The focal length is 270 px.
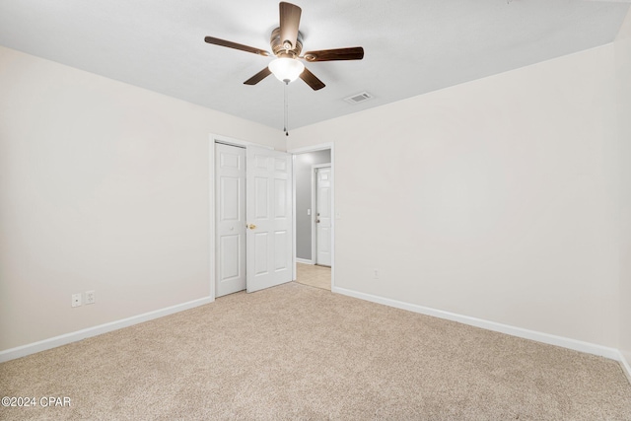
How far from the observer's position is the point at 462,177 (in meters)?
2.89

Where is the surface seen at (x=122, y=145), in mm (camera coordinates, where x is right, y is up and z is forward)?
(-2044, 690, 2832)

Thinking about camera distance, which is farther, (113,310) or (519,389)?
(113,310)

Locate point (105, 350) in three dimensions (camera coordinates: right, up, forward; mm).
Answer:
(-1834, -1225, 2338)

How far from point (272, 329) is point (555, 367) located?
2.38 metres

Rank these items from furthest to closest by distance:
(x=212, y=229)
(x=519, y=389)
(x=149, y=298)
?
(x=212, y=229), (x=149, y=298), (x=519, y=389)

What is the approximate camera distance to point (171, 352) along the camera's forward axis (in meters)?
2.30

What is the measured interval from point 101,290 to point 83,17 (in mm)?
2353

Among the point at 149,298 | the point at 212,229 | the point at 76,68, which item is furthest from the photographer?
the point at 212,229

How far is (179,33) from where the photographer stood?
6.66 ft

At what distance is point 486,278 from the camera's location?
274cm

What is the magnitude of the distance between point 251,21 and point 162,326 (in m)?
2.97

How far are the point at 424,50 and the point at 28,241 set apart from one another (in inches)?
148

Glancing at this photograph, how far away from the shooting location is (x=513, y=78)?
2.59m

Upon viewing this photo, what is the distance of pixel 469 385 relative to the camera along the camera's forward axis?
6.07 ft

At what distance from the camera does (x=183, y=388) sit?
6.00 ft

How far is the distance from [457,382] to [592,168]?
6.84 feet

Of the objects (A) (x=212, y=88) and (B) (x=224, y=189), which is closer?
(A) (x=212, y=88)

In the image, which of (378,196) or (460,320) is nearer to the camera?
(460,320)

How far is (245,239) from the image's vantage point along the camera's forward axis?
4098 mm

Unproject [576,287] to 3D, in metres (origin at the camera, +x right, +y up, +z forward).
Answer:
(2.25, -0.66, 2.31)

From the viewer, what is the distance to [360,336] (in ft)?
8.43

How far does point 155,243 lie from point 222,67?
2050 millimetres
